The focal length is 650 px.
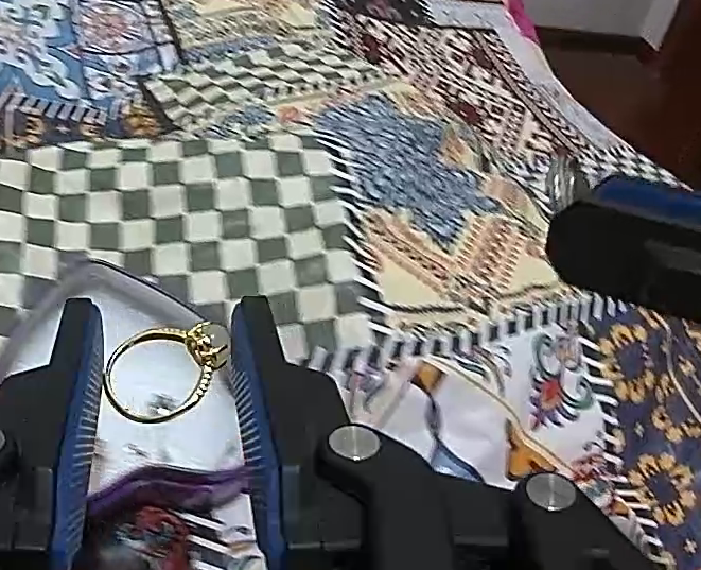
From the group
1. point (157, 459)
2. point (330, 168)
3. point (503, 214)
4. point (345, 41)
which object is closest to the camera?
point (157, 459)

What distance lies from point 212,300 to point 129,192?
0.214 ft

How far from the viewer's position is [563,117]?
0.644 m

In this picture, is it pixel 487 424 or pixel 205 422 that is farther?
pixel 487 424

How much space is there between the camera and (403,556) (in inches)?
2.71

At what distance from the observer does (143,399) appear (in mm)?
219

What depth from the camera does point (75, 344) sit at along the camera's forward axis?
10.0 cm

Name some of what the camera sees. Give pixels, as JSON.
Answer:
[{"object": "clear plastic box", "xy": [109, 294]}]

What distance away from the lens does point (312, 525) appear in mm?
77

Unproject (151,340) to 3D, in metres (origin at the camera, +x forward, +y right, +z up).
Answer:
(0.238, -0.074, -0.022)

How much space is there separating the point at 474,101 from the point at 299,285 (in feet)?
1.360

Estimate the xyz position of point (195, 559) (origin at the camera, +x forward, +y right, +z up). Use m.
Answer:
(0.209, -0.047, -0.097)

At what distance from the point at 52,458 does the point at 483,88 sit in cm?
63.2

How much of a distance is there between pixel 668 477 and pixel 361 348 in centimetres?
18.6

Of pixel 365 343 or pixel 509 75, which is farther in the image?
pixel 509 75

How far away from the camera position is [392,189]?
0.326 meters

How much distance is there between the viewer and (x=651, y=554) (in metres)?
0.267

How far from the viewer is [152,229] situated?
0.915 ft
